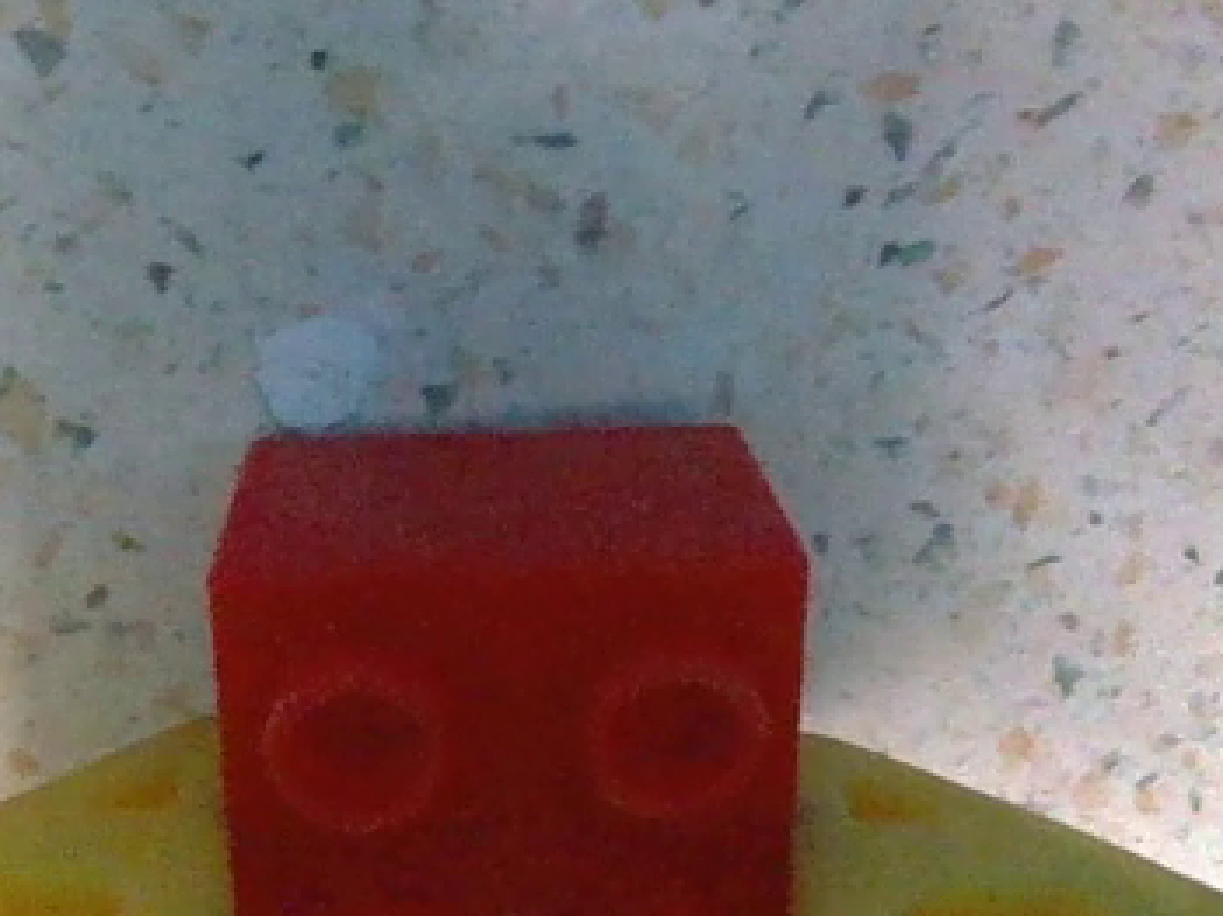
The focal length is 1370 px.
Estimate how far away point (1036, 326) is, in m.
0.096
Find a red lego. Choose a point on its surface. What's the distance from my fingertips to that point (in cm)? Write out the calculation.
Where the fingertips would meet: pixel (511, 812), depth ≈ 9.3 cm
Red lego: pixel (511, 648), depth ≈ 6.9 cm
Forward = object depth − fingertip depth = 6.9 − 9.3 = -2.4 cm
Right of the fingertips ≈ 0.0 cm
Down from the fingertips ≈ -1.7 cm
Distance = √(forward² + right² + down²) = √((-2.4)² + 0.0² + (-1.7)²) = 2.9 cm
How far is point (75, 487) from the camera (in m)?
0.087
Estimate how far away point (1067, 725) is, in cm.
10.6
